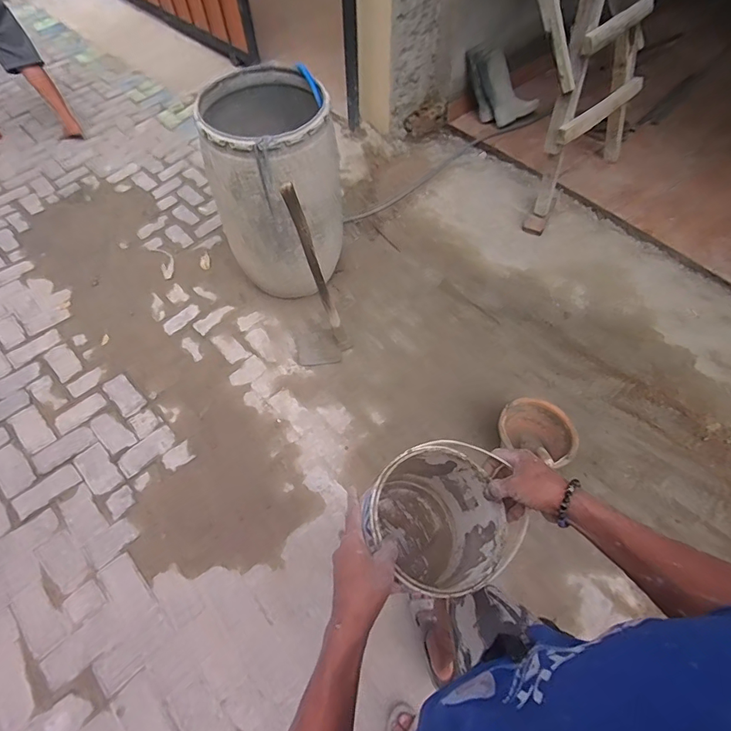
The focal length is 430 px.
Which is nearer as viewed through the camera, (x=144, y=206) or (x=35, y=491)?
(x=35, y=491)

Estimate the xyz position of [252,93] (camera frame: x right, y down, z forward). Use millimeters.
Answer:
(-399, -960, 1535)

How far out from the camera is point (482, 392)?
164.6 centimetres

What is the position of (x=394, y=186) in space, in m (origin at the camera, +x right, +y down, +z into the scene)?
(0.140, -0.858, 2.089)

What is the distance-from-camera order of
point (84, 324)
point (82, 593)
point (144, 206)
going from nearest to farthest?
1. point (82, 593)
2. point (84, 324)
3. point (144, 206)

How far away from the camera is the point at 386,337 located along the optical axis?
173.1 cm

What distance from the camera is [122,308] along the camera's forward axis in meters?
1.806

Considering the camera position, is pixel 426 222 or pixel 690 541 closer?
pixel 690 541

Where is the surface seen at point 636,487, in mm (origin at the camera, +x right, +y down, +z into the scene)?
(869, 392, 1392)

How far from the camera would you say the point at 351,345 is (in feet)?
5.604

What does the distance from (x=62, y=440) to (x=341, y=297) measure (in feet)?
3.768

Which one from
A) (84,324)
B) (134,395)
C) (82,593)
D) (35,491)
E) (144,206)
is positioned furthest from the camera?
(144,206)

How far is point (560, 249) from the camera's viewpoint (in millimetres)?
1773

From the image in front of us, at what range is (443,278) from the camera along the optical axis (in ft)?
6.043

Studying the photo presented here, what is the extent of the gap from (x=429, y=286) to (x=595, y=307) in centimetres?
64.6

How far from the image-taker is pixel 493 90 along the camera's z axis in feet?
6.652

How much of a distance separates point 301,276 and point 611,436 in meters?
1.250

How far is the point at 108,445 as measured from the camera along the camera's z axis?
4.870 feet

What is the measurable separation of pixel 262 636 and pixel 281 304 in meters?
1.175

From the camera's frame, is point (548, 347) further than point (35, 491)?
Yes

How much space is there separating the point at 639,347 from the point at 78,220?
97.24 inches

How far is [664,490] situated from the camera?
1.376m

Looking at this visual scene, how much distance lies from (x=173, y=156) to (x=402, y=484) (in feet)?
7.440
